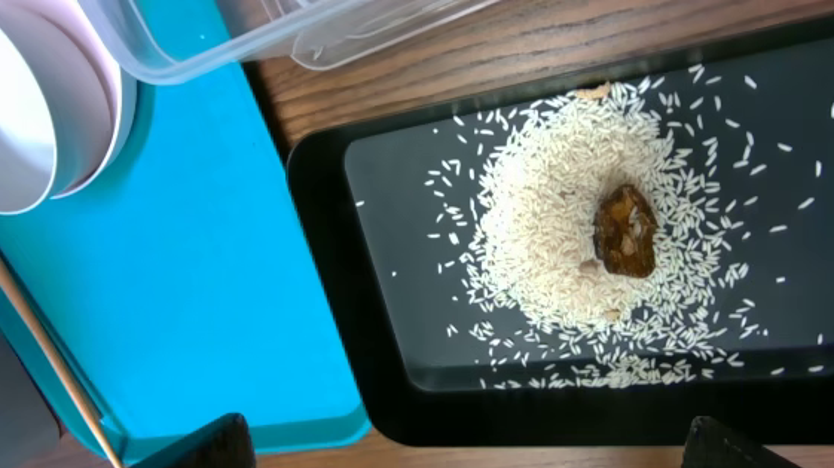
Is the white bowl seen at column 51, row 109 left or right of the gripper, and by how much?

Estimate: 21 cm to the left.

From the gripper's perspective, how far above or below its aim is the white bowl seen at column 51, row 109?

4 cm up.

